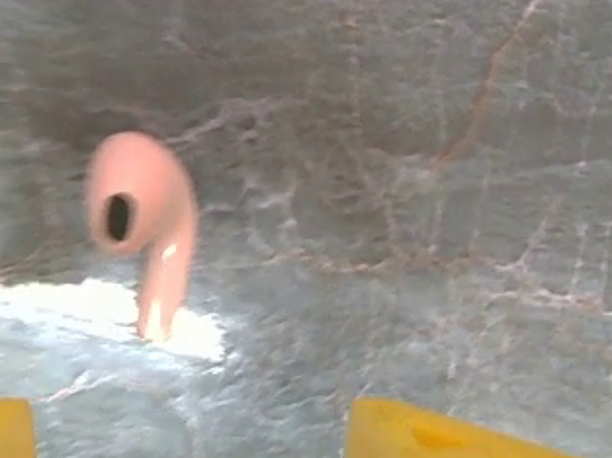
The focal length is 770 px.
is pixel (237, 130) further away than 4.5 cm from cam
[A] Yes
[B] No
A
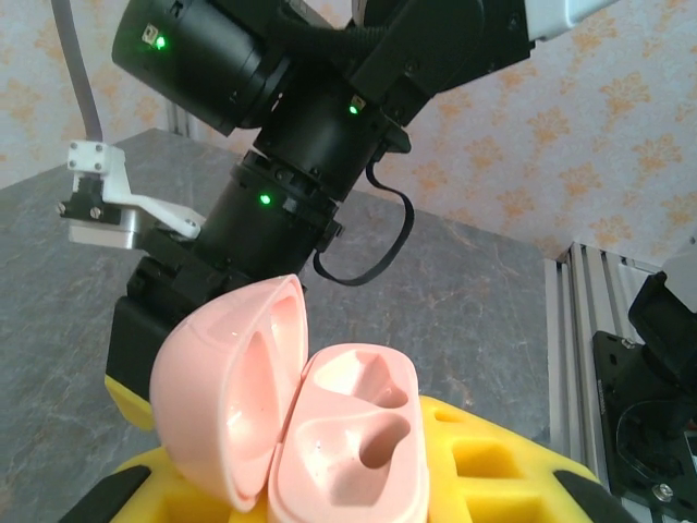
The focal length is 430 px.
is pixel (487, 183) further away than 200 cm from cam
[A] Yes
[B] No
B
